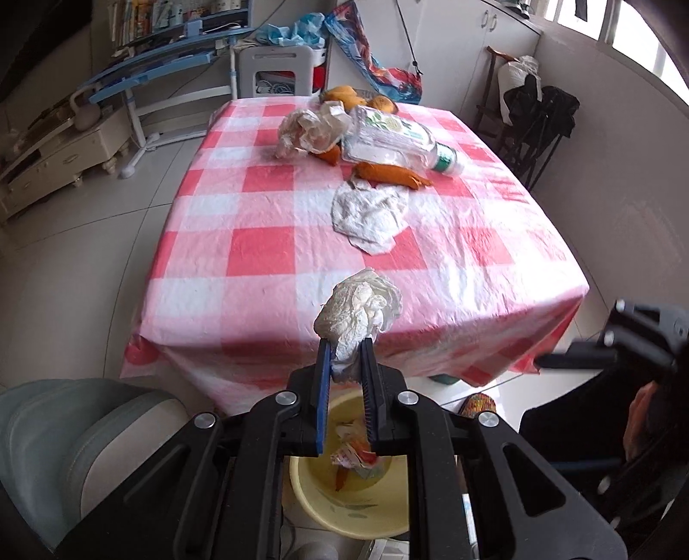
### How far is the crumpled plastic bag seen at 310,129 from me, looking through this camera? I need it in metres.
Roughly 0.268 m from the viewpoint.

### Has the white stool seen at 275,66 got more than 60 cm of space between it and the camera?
yes

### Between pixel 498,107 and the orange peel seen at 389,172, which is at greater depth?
Looks like pixel 498,107.

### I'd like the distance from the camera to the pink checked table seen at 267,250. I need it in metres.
0.216 m.

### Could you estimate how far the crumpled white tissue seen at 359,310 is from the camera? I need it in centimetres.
About 12.6 cm from the camera.

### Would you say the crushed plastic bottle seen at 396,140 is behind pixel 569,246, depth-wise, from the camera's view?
no

